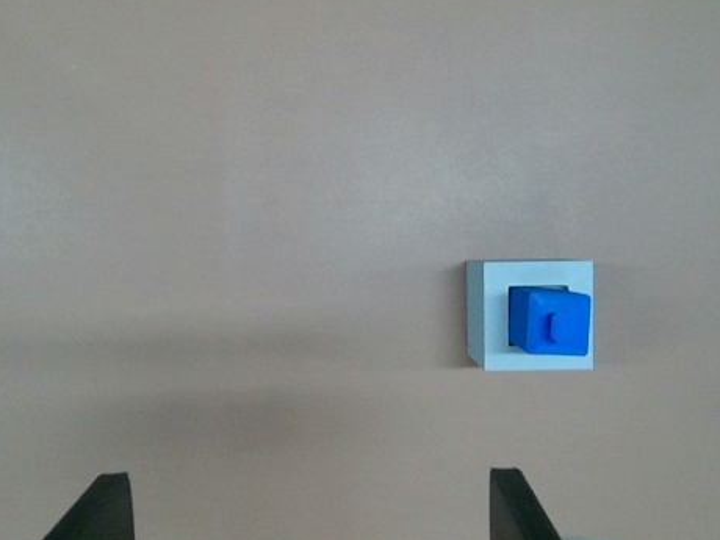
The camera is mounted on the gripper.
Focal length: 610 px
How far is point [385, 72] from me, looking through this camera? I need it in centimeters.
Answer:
Around 56.8 centimeters.
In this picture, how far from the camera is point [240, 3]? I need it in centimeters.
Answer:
Around 56.3 centimeters.
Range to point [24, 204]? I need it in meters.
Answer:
Around 0.571 meters.
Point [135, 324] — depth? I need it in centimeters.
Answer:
Around 57.7 centimeters.
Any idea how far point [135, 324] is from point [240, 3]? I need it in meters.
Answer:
Around 0.322 meters.
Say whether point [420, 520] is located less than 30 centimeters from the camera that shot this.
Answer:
No.
